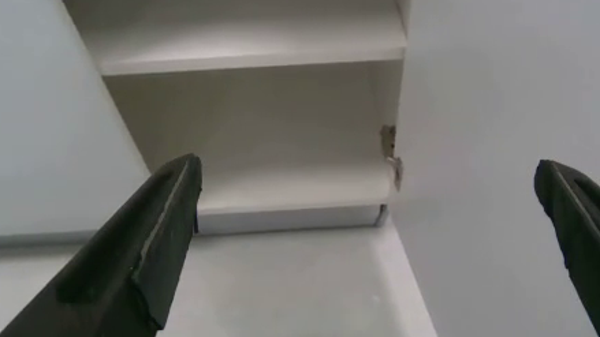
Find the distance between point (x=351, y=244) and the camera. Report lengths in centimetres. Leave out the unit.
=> 79.6
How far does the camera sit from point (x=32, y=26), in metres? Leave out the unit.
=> 0.515
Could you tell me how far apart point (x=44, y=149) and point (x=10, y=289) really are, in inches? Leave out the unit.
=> 12.9
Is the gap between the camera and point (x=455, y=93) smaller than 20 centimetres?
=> no
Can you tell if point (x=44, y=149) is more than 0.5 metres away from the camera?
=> yes
